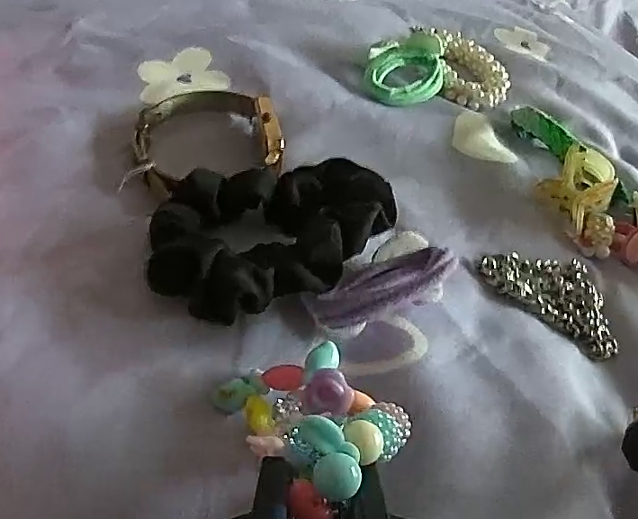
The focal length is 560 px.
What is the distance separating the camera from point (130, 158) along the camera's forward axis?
21.3cm

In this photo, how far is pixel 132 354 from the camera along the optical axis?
15.8 cm

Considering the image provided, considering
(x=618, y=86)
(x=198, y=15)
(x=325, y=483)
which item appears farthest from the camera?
(x=618, y=86)

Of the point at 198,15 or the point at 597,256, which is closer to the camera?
the point at 597,256

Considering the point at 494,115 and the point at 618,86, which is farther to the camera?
the point at 618,86

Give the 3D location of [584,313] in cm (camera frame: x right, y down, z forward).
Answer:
(10.7, 1.9, 20.6)

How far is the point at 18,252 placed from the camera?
17.5cm

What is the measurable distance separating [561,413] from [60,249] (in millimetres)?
180

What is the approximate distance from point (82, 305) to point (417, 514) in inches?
4.71

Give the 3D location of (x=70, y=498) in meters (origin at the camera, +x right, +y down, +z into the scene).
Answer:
(-0.066, 0.061, 0.125)

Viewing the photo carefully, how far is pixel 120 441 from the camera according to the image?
13.9 centimetres

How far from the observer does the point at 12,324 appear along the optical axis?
0.513 feet

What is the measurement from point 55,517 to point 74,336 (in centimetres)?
5.7

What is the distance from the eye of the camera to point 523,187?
25.5 cm

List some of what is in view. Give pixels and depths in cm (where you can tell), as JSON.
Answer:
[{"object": "black scrunchie", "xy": [266, 248], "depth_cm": 16.9}, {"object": "gold watch", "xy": [208, 135], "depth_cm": 22.9}, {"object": "colourful bead bracelet", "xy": [322, 428]}, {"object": "purple hair tie", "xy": [388, 284]}]

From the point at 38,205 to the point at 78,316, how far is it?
2.20 inches

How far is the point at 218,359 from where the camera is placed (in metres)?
0.163

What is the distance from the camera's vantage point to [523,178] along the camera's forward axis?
25.9 cm
